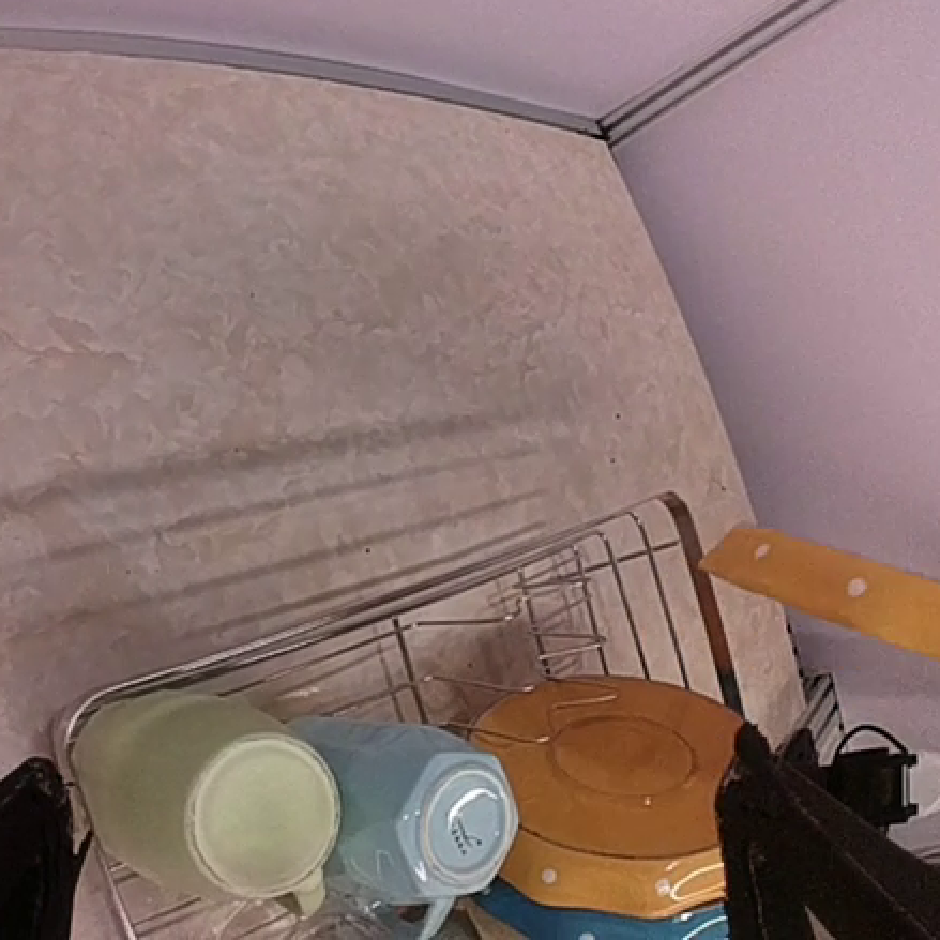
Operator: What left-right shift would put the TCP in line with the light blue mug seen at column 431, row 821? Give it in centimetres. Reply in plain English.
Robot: Lining my fingers up with the light blue mug seen at column 431, row 821 takes a sideways move of 1.7 centimetres right.
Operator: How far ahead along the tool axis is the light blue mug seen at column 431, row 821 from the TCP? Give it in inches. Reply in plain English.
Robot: Depth-wise, along the approach, the light blue mug seen at column 431, row 821 lies in front of the fingers by 3.9 inches.
